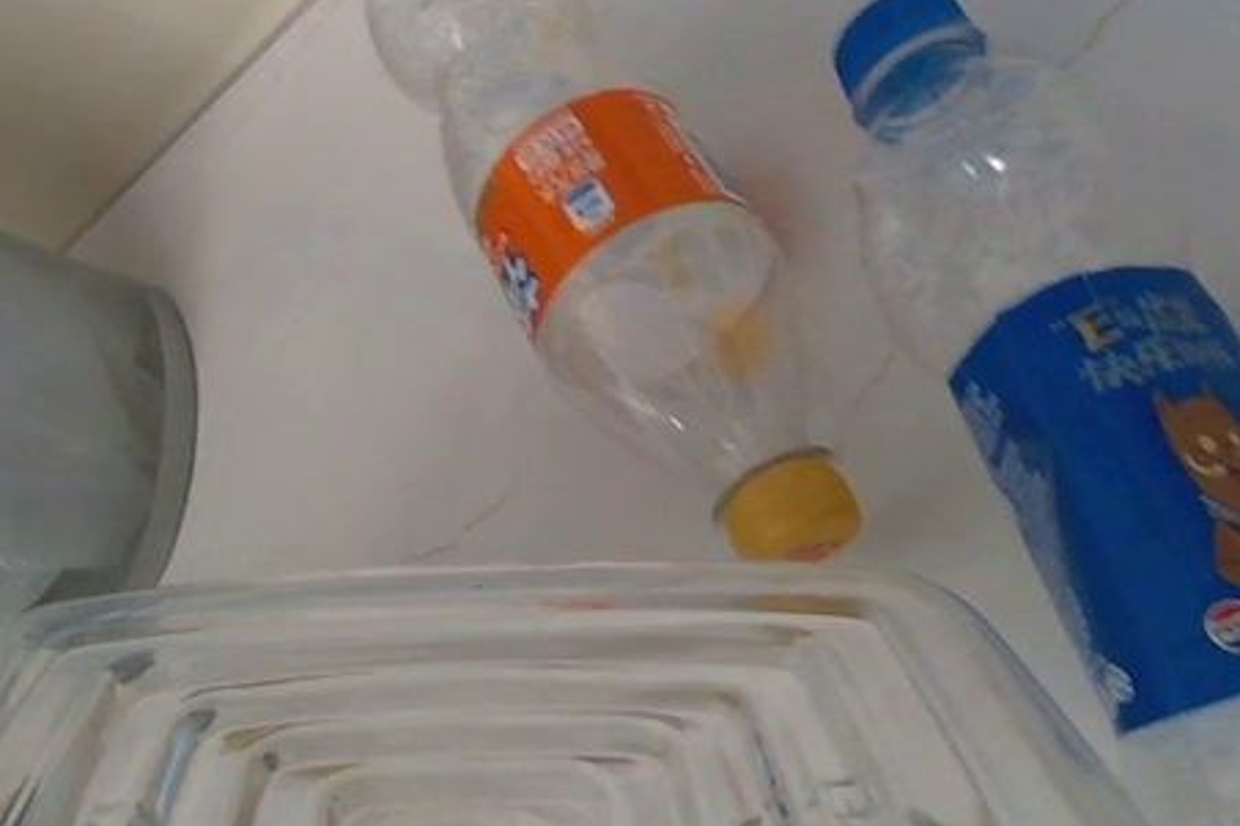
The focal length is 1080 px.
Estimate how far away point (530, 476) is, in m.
0.37
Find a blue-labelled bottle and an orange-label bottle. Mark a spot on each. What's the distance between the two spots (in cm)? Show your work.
Blue-labelled bottle: pixel (1191, 541), depth ≈ 17.1 cm
Orange-label bottle: pixel (602, 163), depth ≈ 27.8 cm
Difference in the image plane ≈ 12.5 cm
Depth difference = 27.8 - 17.1 = 10.7 cm
Total distance = √(difference in the image plane² + depth difference²) = √(12.5² + 10.7²) = 16.5 cm
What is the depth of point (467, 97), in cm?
33.1
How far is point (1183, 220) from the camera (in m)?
0.23
